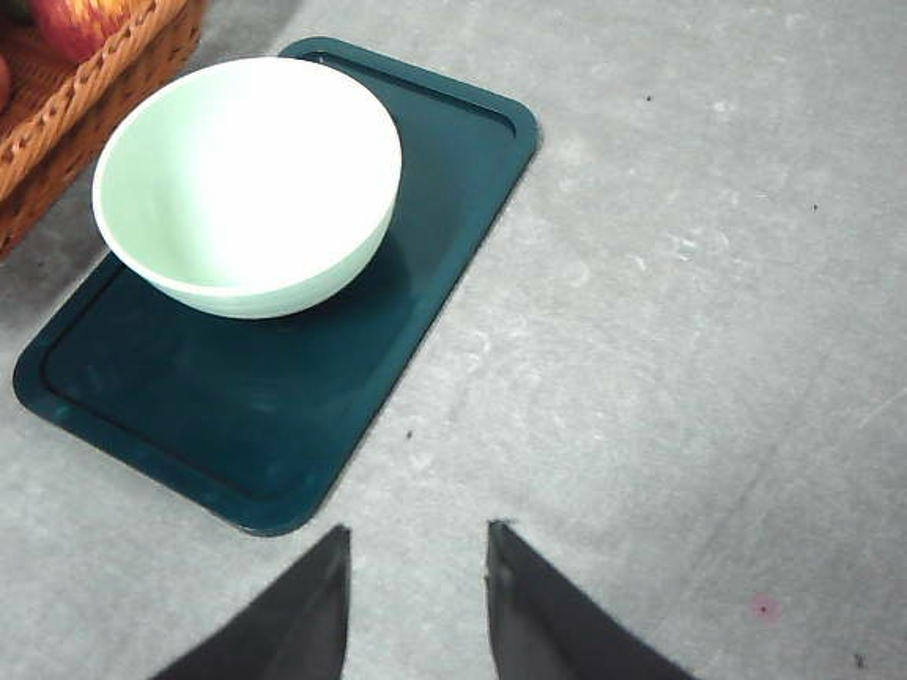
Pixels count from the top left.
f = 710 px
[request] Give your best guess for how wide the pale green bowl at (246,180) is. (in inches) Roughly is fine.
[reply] 5 inches
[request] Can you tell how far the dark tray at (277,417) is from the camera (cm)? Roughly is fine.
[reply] 32 centimeters
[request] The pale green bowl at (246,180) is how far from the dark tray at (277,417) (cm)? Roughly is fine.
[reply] 12 centimeters
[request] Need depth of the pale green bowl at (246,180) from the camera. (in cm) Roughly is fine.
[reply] 36 centimeters
